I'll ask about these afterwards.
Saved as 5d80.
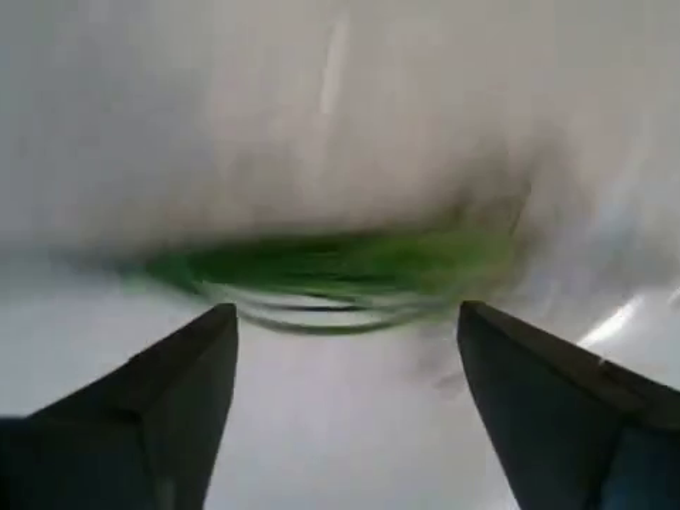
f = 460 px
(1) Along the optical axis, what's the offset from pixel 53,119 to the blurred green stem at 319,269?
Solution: About 0.048 m.
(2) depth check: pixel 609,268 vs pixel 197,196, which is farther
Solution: Pixel 609,268.
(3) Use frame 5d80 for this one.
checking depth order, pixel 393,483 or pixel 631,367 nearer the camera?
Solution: Pixel 393,483.
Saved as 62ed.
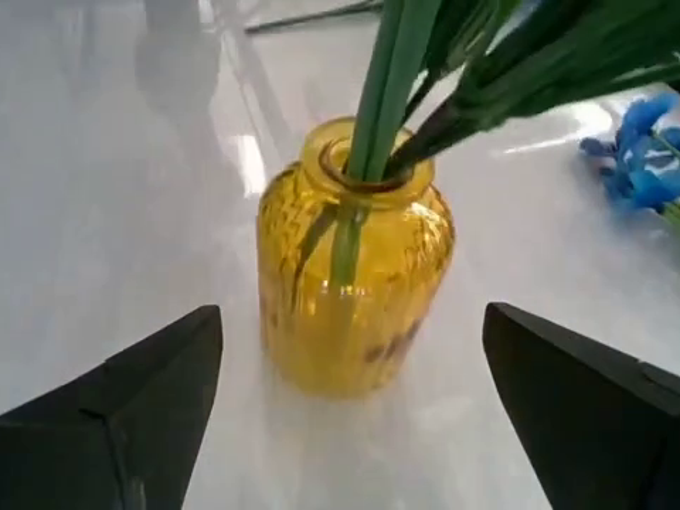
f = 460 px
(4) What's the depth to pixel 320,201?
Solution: About 0.123 m.
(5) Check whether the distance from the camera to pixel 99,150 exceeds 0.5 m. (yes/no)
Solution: No.
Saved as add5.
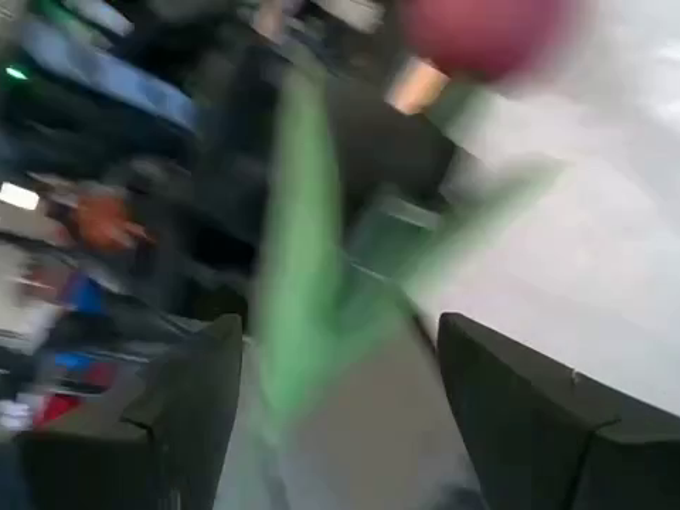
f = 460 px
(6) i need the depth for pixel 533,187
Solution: About 0.495 m.
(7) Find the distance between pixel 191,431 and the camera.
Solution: About 0.064 m.
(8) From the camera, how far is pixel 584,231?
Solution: About 0.439 m.
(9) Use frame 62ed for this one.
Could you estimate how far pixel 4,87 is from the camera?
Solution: About 0.278 m.
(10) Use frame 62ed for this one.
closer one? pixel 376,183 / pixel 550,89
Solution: Pixel 550,89.
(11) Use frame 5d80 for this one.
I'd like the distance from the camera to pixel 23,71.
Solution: About 0.132 m.
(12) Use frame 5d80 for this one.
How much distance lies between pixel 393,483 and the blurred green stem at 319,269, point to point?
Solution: About 0.124 m.
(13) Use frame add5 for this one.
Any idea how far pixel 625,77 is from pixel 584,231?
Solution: About 0.149 m.
